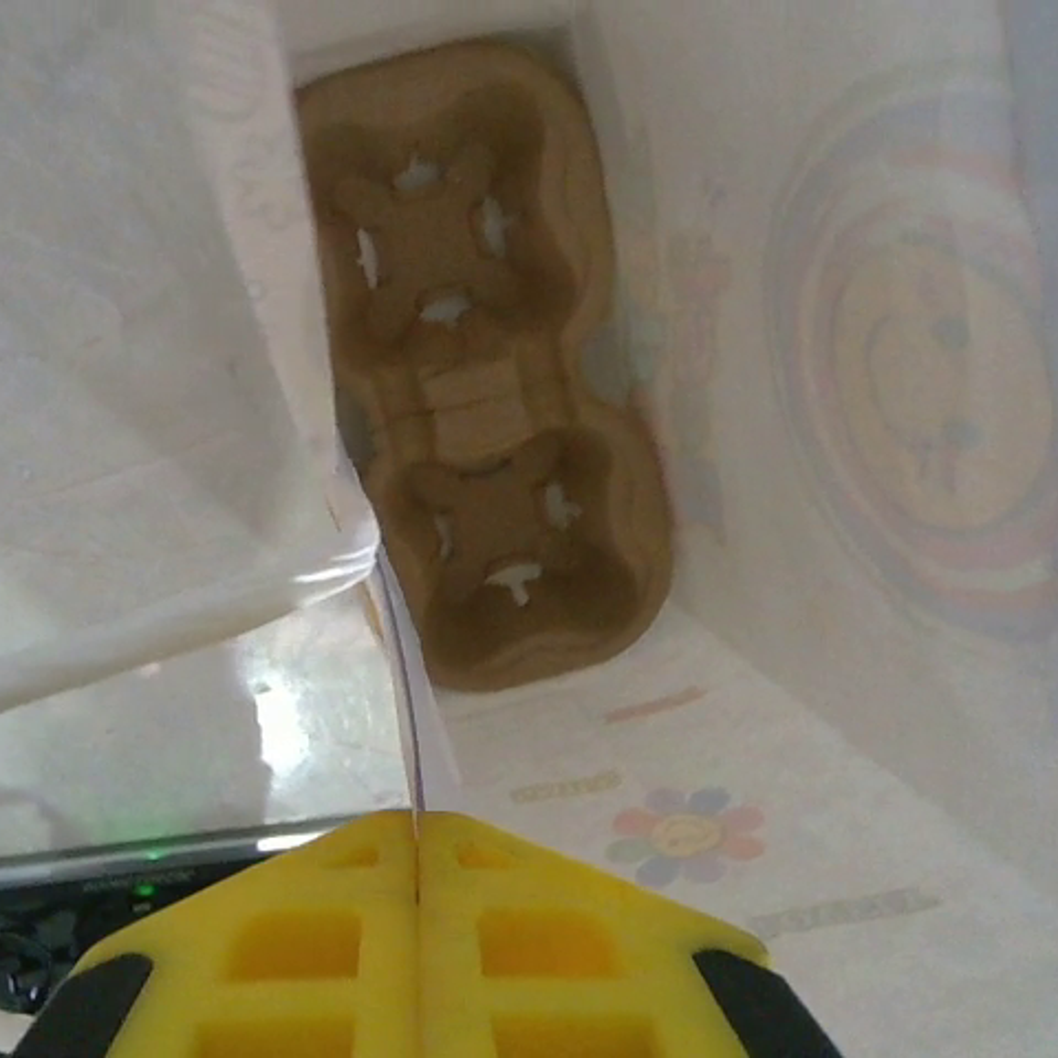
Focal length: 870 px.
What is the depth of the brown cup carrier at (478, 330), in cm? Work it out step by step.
True size ≈ 23.4 cm
Endpoints: (421, 48), (549, 676)
Size in the image = √((549 − 421)² + (676 − 48)²) = 641 px
Distance from the camera = focal length × true size ÷ size in the image = 870 × 23.4 ÷ 641 = 31.8 cm
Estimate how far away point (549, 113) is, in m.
0.286
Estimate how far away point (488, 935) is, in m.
0.069
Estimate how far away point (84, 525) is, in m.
0.339
